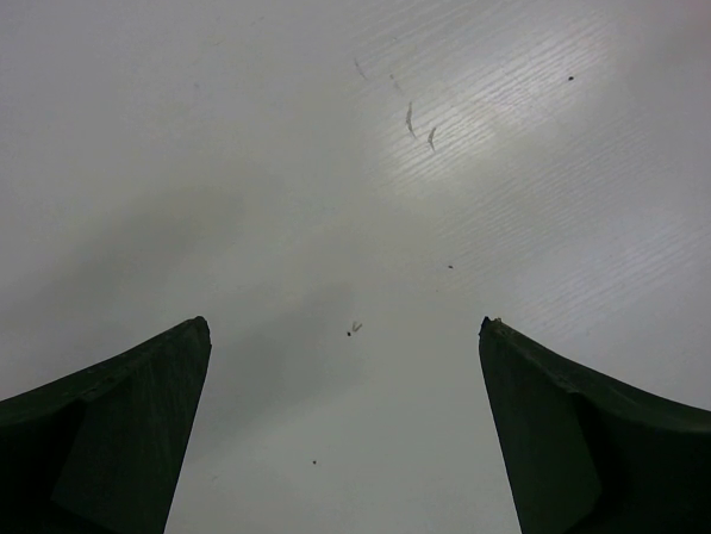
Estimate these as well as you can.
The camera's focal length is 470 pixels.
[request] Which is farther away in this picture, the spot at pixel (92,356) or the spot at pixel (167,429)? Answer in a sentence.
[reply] The more distant is the spot at pixel (92,356).
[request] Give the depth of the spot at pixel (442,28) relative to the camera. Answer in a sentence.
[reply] It's roughly 26.6 centimetres from the lens.
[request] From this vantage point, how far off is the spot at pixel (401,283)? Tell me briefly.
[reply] About 29.0 centimetres from the camera.
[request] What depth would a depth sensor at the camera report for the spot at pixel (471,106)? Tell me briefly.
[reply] Estimated at 27.5 centimetres.
